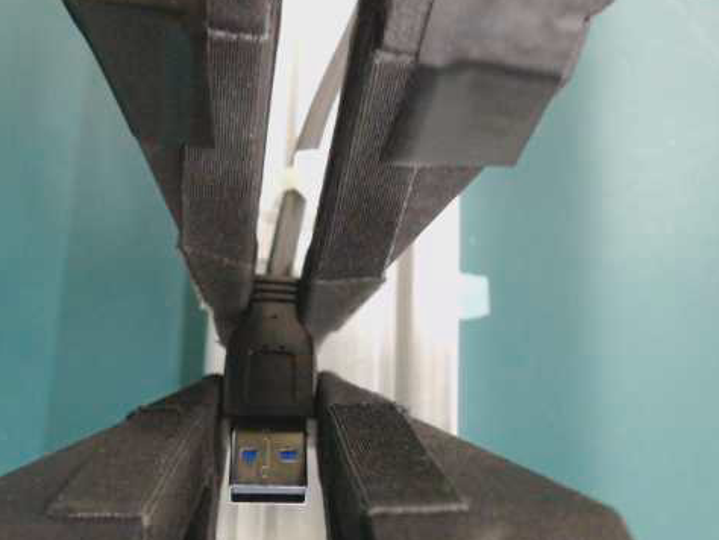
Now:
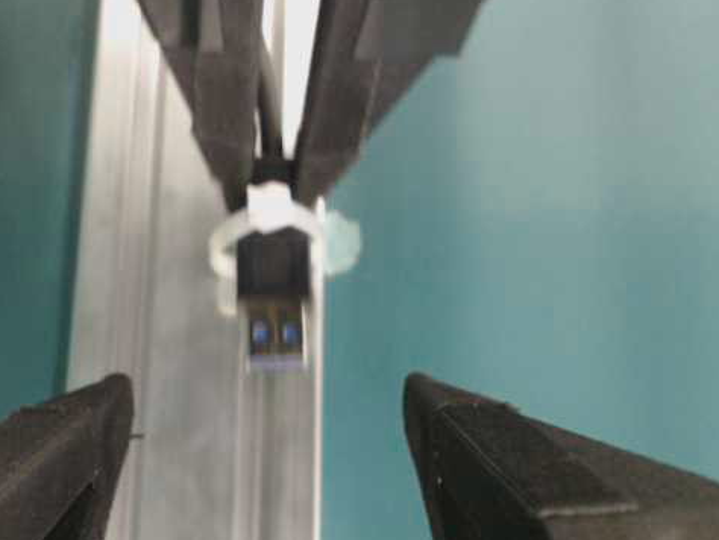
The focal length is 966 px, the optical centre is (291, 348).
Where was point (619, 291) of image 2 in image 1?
out of view
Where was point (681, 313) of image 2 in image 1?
out of view
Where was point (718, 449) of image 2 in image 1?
out of view
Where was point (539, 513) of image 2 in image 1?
on the gripper
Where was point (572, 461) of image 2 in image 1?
on the gripper
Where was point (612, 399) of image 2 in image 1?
out of view
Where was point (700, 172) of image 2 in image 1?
out of view
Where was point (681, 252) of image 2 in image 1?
out of view
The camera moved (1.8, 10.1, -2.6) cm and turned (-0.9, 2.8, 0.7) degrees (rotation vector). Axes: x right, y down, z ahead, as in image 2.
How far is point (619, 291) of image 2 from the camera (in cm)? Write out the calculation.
Same point in image 1: out of view, so can't triangulate
Depth by eye ≈ 26.0 cm
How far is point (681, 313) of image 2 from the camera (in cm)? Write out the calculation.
Same point in image 1: out of view, so can't triangulate
Depth by eye ≈ 25.9 cm
